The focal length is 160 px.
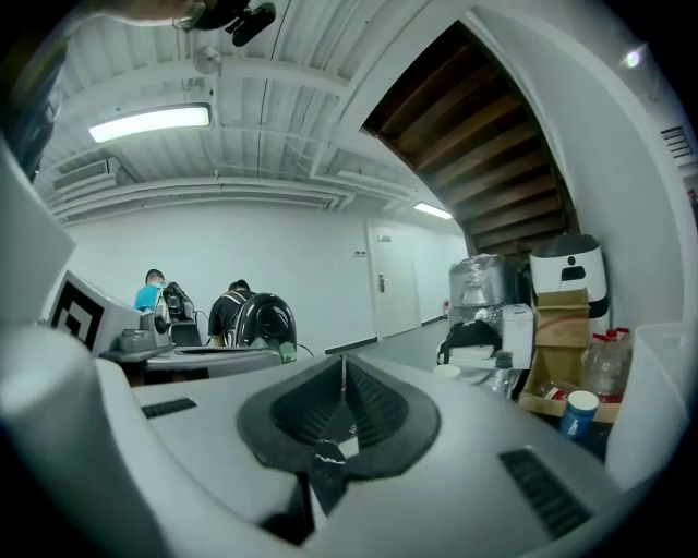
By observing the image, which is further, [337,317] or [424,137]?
[337,317]

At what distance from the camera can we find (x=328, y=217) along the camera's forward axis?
2.48 m

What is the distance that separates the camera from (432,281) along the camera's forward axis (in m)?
3.37

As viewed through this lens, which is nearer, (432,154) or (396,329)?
(432,154)

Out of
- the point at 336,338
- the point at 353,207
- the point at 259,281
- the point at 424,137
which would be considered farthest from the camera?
the point at 353,207

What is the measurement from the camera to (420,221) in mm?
3485

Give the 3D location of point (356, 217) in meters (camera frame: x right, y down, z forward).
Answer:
(0.164, -0.955, 2.710)

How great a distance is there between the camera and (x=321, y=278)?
7.566 ft

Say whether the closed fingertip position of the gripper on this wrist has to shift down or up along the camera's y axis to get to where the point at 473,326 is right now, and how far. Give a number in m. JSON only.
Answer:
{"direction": "down", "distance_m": 0.304}

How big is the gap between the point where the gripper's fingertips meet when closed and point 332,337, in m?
2.33

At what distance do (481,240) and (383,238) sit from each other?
5.212 ft

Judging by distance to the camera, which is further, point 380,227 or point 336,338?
point 380,227

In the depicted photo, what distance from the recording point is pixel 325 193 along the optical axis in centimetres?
210.3

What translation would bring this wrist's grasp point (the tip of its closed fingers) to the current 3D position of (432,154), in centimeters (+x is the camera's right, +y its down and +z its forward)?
(83.6, -120.6, 117.3)

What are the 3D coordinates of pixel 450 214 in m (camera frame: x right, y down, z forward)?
(1.253, -0.715, 1.724)

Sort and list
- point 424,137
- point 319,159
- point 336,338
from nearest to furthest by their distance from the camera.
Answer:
point 424,137
point 319,159
point 336,338

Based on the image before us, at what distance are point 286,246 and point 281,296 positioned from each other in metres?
0.67

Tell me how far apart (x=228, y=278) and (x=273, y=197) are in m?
1.18

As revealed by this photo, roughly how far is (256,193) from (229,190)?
1.209 ft

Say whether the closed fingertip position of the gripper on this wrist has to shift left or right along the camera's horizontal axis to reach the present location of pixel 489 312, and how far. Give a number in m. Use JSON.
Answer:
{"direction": "right", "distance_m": 1.116}

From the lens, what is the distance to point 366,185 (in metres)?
2.06

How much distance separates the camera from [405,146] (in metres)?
1.32

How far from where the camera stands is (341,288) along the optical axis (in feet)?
7.97

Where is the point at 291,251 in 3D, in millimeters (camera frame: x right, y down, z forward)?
(-741, -306, 2169)

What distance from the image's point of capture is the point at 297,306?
2.11 meters

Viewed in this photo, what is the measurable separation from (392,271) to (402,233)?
0.87 m

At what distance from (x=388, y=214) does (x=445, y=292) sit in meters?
2.27
